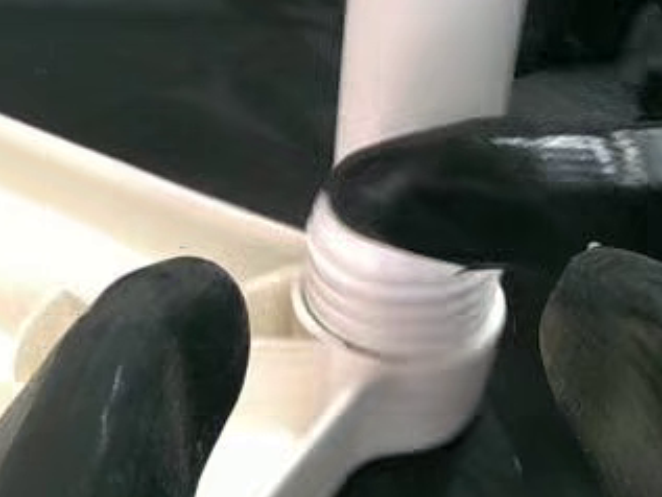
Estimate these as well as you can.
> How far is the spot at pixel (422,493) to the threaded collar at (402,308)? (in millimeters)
62 millimeters
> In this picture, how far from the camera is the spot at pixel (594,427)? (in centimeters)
8.8 centimeters
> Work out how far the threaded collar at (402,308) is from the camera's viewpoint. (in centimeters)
19.0 centimeters
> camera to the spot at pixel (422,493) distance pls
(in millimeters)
224 millimeters
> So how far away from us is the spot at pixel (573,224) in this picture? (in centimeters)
14.0 centimeters
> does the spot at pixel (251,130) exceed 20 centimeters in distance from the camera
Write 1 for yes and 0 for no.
1
